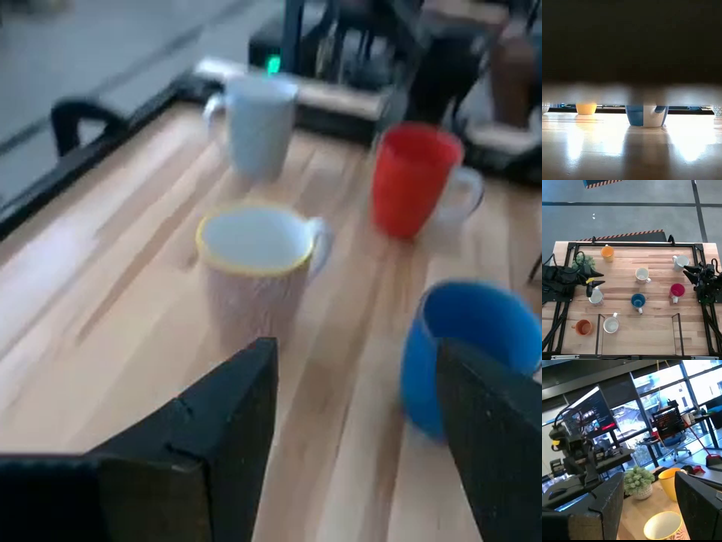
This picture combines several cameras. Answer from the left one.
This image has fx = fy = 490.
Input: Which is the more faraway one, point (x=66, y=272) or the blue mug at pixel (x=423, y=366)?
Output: Point (x=66, y=272) is deeper.
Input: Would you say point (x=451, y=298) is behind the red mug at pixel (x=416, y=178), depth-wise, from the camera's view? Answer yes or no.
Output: no
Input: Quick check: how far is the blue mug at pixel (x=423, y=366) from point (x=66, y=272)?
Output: approx 0.334 meters
